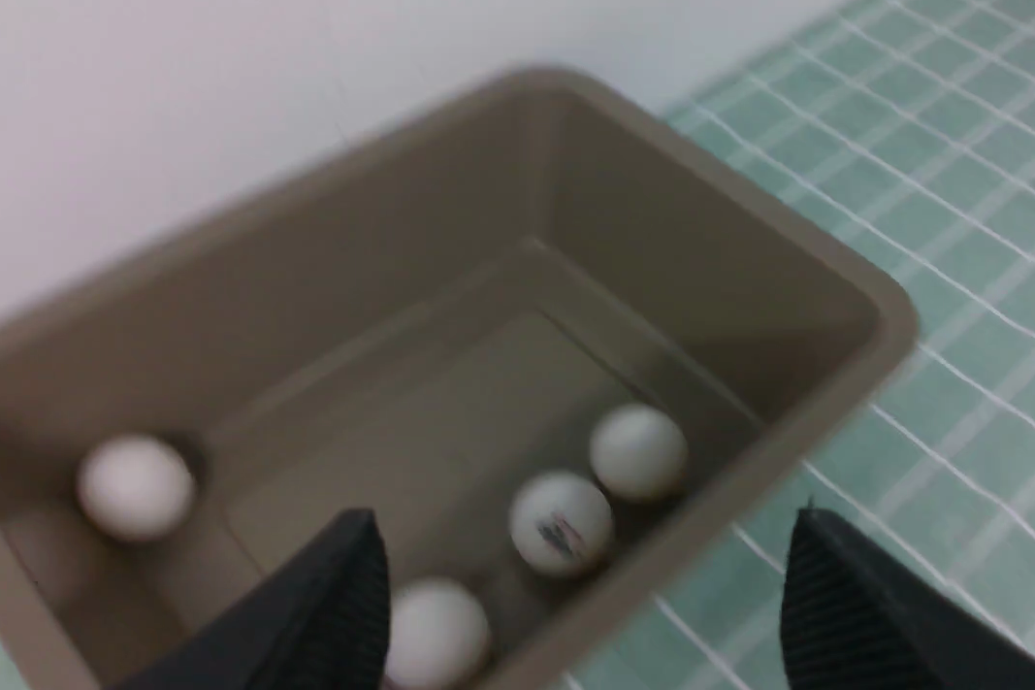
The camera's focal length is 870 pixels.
A grasp on the white ball at (136,482) requires a jaw opening of about 0.043 m.
The distance from the camera to the white ball at (136,482) is 0.334 m.
